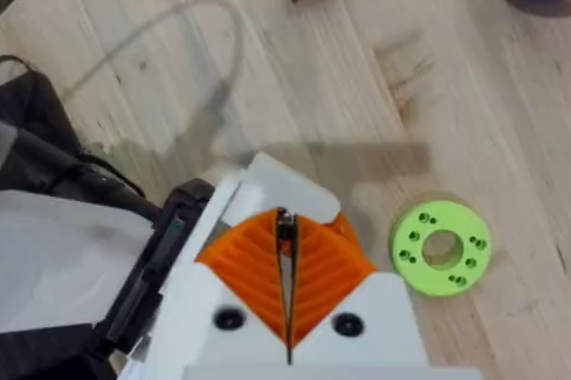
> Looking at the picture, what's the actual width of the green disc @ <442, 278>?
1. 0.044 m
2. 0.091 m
2
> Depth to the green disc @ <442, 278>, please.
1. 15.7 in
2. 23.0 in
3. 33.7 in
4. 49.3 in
1
